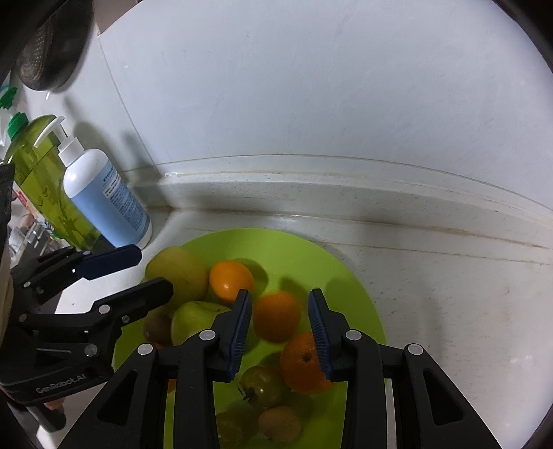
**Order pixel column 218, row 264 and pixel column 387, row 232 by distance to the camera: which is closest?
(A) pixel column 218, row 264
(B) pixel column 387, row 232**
A

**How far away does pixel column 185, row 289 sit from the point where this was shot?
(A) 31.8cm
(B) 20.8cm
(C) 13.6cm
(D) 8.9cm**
C

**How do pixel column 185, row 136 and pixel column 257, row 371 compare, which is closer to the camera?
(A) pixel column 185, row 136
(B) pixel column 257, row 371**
B

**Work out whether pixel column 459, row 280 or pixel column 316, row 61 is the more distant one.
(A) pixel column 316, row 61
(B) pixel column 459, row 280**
B

